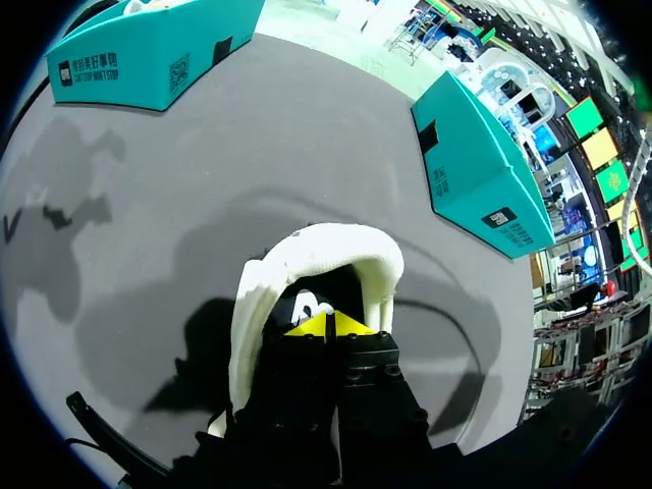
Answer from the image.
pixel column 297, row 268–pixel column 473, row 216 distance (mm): 315
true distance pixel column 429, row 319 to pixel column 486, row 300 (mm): 177
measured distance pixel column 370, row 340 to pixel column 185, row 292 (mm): 145
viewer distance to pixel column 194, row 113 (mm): 194
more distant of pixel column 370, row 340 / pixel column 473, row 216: pixel column 473, row 216
